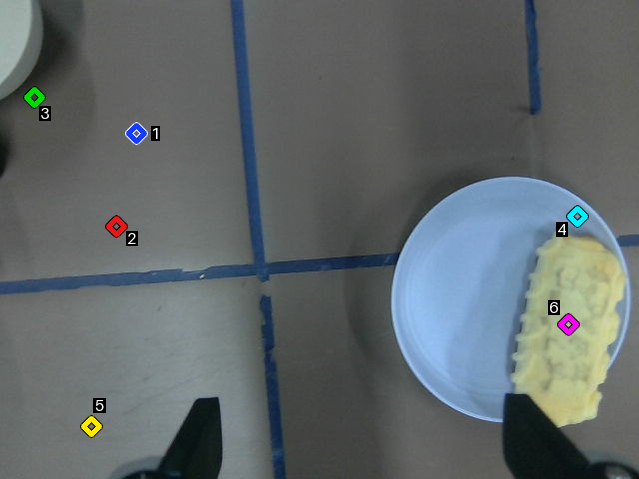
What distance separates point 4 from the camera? 403 millimeters
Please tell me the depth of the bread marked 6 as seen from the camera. 376 millimeters
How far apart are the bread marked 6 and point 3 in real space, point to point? 499 millimeters
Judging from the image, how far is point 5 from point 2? 184 millimeters
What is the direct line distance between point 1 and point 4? 396 millimeters
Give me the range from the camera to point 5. 420 millimeters
